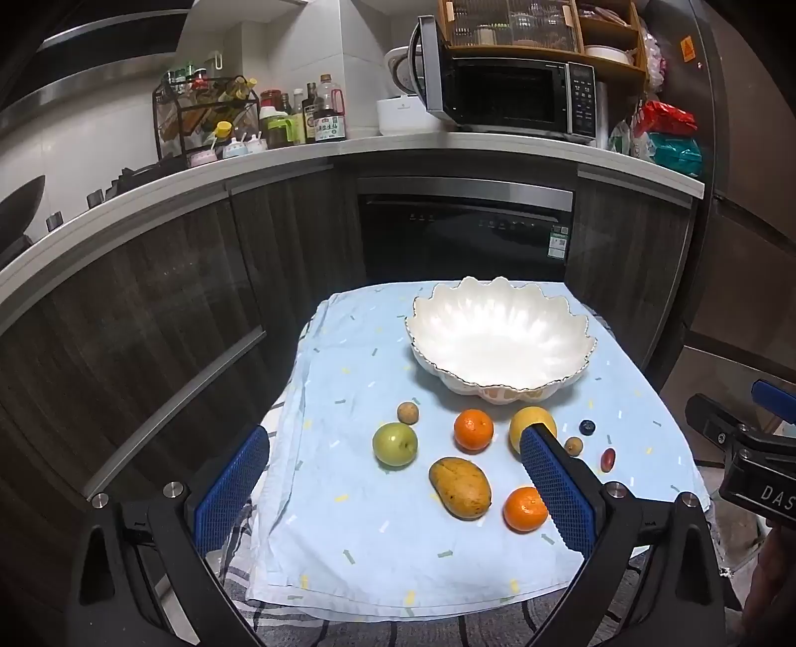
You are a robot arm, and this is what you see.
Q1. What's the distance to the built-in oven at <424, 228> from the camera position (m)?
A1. Maybe 0.788 metres.

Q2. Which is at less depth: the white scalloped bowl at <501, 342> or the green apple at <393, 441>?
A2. The green apple is closer.

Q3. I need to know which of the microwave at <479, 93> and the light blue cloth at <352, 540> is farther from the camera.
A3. The farther one is the microwave.

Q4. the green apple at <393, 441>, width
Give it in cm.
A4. Approximately 4.8 centimetres.

